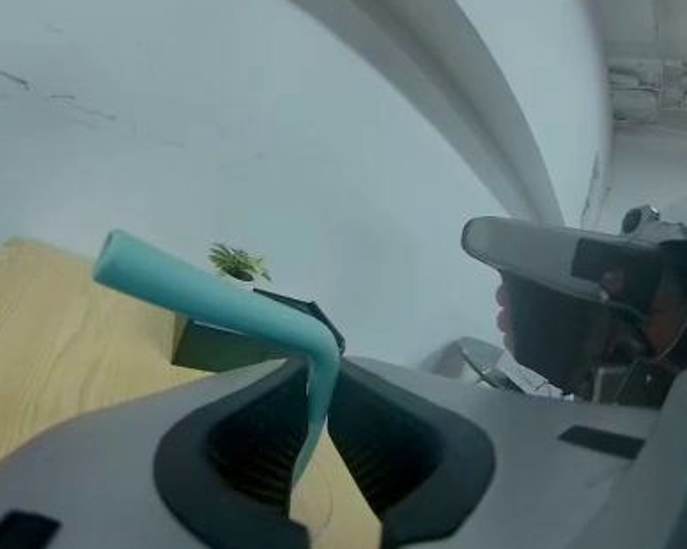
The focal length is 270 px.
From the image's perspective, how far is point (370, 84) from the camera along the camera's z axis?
502 mm

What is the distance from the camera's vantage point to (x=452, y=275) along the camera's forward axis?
1.002 meters

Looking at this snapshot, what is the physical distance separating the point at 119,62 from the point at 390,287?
32.79 inches

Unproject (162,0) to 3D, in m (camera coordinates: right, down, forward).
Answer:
(-0.280, -0.431, 0.229)

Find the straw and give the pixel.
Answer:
(202, 287)

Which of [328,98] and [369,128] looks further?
[369,128]

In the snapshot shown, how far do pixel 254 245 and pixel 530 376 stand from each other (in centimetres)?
90.7

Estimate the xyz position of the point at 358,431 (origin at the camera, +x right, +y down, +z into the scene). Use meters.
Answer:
(0.007, 0.059, 0.096)

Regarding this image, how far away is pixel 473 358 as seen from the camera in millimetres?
957

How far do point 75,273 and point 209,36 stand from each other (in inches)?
17.82

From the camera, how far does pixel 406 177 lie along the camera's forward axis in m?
0.670

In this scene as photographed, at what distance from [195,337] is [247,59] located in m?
0.458

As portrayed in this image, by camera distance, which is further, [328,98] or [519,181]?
[519,181]

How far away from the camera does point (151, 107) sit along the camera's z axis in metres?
0.308

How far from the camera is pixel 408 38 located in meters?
0.495

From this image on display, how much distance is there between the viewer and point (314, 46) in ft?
1.316

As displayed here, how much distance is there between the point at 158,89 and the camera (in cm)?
30.1

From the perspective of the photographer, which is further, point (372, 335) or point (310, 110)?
point (372, 335)
